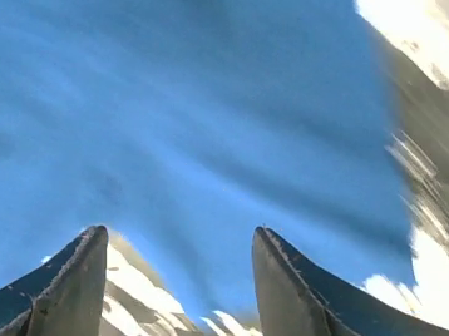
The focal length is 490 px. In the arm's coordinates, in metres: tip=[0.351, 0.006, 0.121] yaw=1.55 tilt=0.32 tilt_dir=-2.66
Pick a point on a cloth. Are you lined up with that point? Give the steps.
Cloth: pixel (129, 58)
Spot straight below the gripper: (217, 88)
Offset right in the image ≈ -0.043 m
Offset up in the image ≈ 0.014 m
Image right, in the arm's axes = (cos(yaw), sin(yaw)) = (cos(1.55), sin(1.55)) = (0.021, 1.000)
Image up, in the arm's axes = (-sin(yaw), cos(yaw)) = (-1.000, 0.021)
Move = offset right × image right + offset up × image up = -0.043 × (0.021, 1.000) + 0.014 × (-1.000, 0.021) = (-0.015, -0.043) m
Target = tip + move = (0.351, 0.006) + (-0.015, -0.043) = (0.336, -0.037) m
Length of the move = √((-0.015)² + (-0.043)²) = 0.046 m
Lined up (within 0.02 m)? 0.046 ≥ 0.02, so no
